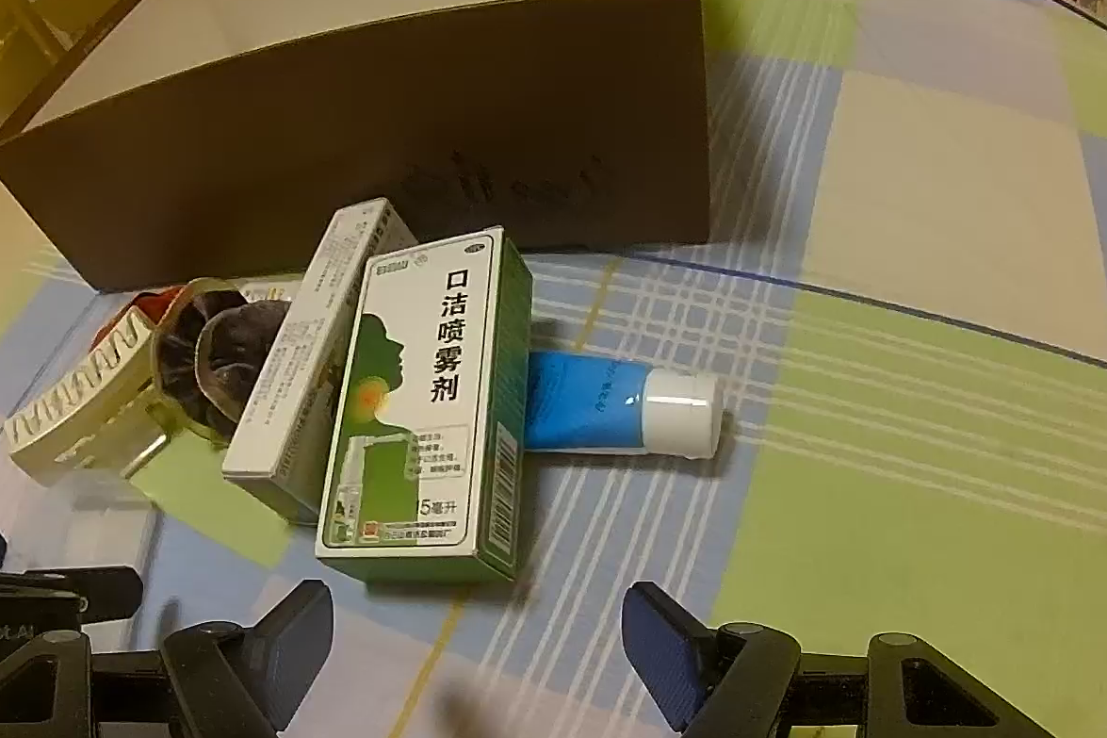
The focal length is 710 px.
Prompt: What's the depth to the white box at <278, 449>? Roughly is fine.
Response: 22 centimetres or so.

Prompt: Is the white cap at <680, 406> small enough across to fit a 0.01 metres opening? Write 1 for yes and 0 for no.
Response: 0

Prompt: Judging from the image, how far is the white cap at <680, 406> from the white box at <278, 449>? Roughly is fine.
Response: My estimate is 13 centimetres.

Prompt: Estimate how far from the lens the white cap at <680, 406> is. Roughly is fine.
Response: Estimated at 21 centimetres.

